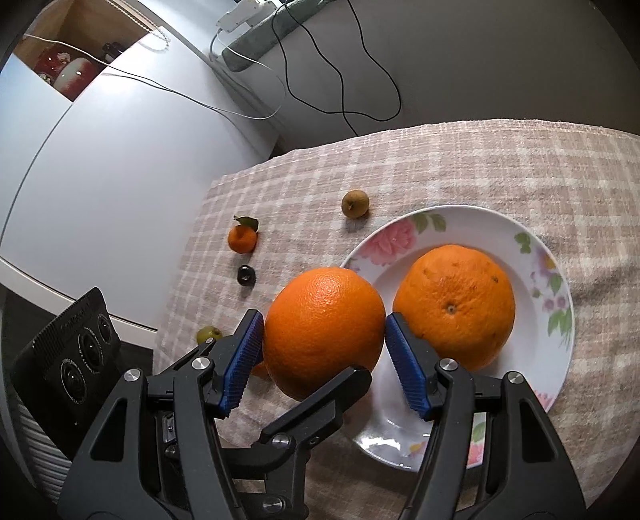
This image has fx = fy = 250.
From the camera, how far is the glossy flowered white plate @ <532, 256> in metres?

Approximately 0.115 m

Find the distance between the point at <288, 368> and the camera. In metres, please.

Approximately 0.105 m

Distance from camera: which is greater, the point at <216, 112> or the point at <277, 191>?

The point at <216, 112>

Compute the depth of the point at <199, 315> in camera coordinates. In metres, please.

Approximately 0.320 m

Checking: how far is the point at <199, 272> from my camera right now in metres?

Approximately 0.368 m

How far back from the lens is the point at <333, 152> in metres?

Approximately 0.310 m

Between the glossy flowered white plate @ <532, 256> and the point at <199, 272>, what's the distance in metres?

Approximately 0.420 m

Along the viewing direction, how far away is the point at <277, 218> in metres?

Approximately 0.311 m

